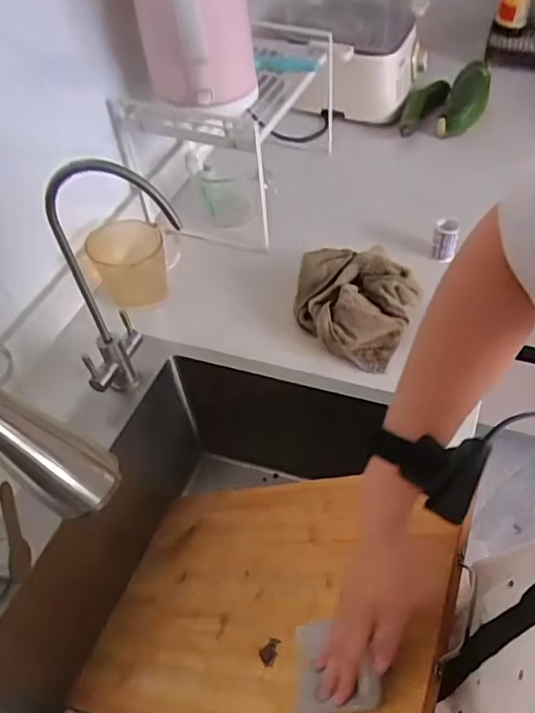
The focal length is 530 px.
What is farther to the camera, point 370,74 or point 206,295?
point 370,74

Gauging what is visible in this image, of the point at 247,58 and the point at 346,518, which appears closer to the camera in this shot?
the point at 346,518

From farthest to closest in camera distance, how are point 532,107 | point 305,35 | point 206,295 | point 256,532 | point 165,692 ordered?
point 532,107 → point 305,35 → point 206,295 → point 256,532 → point 165,692

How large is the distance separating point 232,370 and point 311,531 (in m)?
0.255

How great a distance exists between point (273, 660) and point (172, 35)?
2.495 ft

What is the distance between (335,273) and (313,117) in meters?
0.492

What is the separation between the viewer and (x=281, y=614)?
51.0 cm

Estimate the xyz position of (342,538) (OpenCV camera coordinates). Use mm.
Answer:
(80, 198, 540)

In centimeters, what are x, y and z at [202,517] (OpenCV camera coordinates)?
(-8.7, 22.5, 71.2)

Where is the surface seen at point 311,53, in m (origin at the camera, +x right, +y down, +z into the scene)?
(0.086, -0.458, 1.041)

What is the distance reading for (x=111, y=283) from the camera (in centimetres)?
81.6

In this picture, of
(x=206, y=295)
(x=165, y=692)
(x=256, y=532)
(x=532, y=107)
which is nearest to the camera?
(x=165, y=692)

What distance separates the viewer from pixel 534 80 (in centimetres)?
117.1

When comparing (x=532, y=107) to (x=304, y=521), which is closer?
(x=304, y=521)

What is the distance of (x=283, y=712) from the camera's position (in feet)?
1.374

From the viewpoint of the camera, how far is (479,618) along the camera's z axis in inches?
15.50

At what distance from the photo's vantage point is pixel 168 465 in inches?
31.44

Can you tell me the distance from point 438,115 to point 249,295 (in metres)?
0.527

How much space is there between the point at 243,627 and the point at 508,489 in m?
1.020

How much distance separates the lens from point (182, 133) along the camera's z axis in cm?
83.7

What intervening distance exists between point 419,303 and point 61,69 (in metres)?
0.528

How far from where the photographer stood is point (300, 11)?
4.141 feet

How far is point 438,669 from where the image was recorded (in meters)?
0.375
